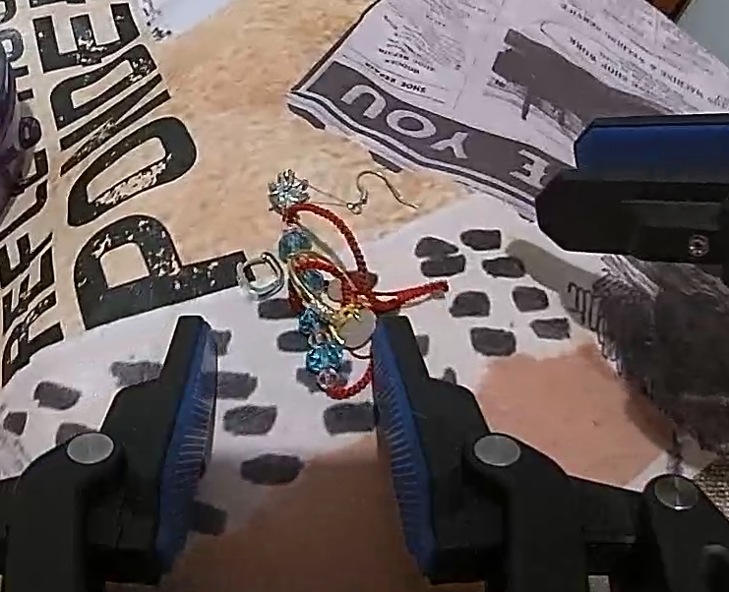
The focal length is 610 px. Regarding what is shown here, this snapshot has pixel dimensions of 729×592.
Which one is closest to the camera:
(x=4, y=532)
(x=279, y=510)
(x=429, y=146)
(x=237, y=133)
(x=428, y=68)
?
(x=4, y=532)

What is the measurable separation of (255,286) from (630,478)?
0.310 ft

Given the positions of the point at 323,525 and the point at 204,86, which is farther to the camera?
the point at 204,86

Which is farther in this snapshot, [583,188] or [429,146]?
[429,146]

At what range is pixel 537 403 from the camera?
0.13 metres

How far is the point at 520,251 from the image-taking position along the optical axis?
155 mm

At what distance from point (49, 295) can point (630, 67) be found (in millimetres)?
287

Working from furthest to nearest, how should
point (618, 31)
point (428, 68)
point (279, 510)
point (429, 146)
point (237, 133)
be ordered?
point (618, 31) > point (428, 68) > point (429, 146) > point (237, 133) > point (279, 510)

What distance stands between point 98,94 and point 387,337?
14.4 centimetres

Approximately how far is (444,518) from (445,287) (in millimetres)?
75

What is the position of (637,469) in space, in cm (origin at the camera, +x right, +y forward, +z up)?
(6.0, 12.1, -4.0)

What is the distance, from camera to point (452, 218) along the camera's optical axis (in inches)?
6.25

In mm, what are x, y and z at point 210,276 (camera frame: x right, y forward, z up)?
(-35, 133, 4)

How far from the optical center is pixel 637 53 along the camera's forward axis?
0.29m

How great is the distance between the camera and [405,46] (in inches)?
8.25

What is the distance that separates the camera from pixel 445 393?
3.96 inches

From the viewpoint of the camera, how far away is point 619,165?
0.14 meters

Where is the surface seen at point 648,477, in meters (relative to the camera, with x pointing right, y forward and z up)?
(0.063, 0.119, -0.042)

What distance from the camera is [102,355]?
11.8 cm

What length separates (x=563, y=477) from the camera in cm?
7.9

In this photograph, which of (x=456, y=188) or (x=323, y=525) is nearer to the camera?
(x=323, y=525)

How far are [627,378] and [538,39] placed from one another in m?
0.19

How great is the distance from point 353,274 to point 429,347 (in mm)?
25
